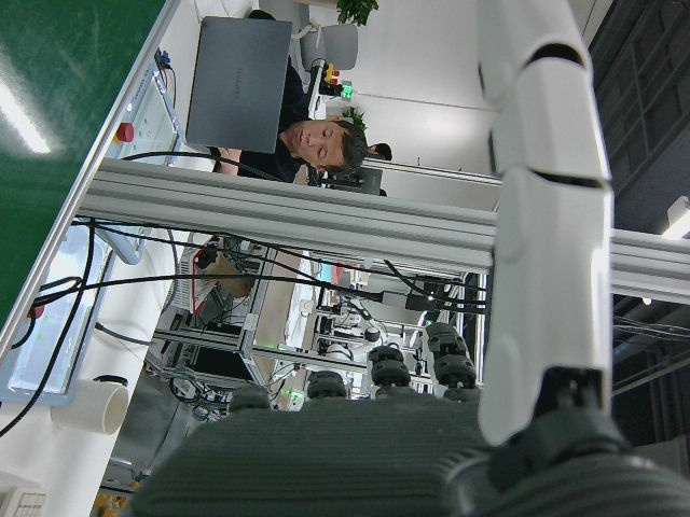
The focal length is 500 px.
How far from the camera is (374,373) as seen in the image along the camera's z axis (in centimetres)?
19.8

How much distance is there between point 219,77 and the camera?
1176mm

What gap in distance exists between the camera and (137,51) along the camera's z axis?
41.6cm

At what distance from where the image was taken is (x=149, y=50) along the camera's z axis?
17.09 inches

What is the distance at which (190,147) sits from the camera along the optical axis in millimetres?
1236

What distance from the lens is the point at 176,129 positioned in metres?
0.940

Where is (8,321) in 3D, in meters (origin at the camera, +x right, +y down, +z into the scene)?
(-0.210, 0.037, 0.309)

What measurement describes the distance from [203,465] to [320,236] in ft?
1.372

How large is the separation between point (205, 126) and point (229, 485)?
1.209 meters

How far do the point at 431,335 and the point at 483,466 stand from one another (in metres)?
0.160

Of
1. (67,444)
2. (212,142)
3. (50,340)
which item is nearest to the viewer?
(50,340)

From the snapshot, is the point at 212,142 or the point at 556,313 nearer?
the point at 556,313

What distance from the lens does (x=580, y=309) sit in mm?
77

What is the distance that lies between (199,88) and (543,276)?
1.245 meters

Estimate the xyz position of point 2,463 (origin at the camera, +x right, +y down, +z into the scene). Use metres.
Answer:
(-0.510, 0.299, 0.735)

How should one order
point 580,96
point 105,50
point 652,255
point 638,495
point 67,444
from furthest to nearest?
point 67,444
point 652,255
point 105,50
point 580,96
point 638,495

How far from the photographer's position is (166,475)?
86mm

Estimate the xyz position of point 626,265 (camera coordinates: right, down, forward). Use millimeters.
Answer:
(275, 3, 490)

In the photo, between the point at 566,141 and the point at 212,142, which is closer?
the point at 566,141

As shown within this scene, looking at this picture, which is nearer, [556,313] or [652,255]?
[556,313]

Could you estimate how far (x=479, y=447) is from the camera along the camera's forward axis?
0.091 metres

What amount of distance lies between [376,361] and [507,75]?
0.140 metres

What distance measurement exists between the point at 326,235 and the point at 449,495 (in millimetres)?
428
